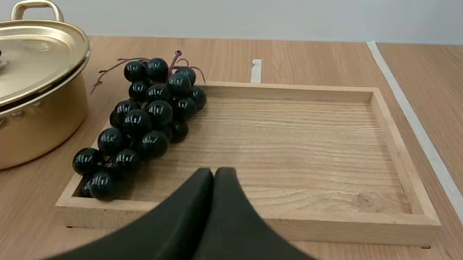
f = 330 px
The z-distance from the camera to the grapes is 9 in.
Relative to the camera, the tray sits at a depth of 11 in.
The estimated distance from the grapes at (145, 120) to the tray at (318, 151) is 6 in.
